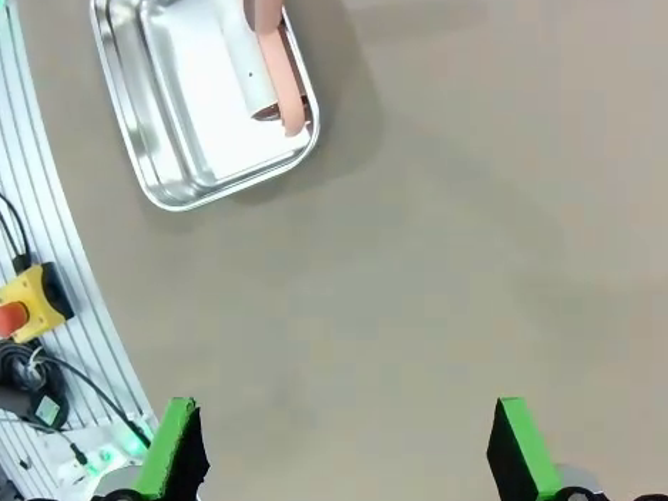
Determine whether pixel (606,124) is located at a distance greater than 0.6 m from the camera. No.
